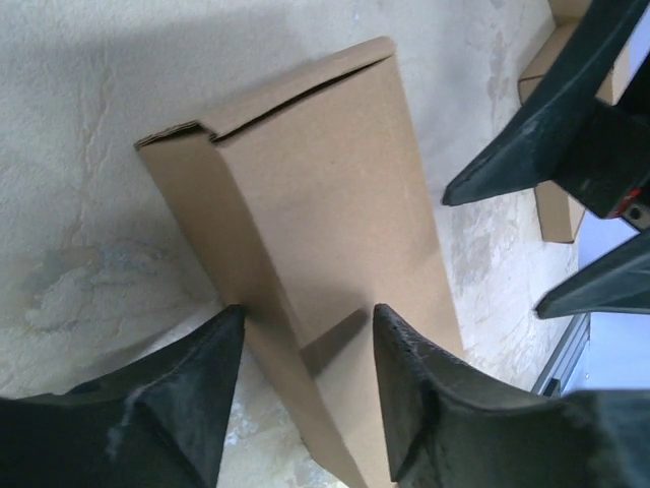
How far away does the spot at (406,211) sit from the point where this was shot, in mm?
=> Roughly 161 mm.
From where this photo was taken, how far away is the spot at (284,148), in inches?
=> The camera is 4.5 in from the spot at (284,148).
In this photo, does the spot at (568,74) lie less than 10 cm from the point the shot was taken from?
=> No
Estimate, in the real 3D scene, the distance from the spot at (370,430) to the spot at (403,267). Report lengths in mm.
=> Roughly 69 mm in a straight line.
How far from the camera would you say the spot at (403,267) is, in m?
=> That's 0.165 m.
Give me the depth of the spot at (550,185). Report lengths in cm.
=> Maybe 41.8 cm.
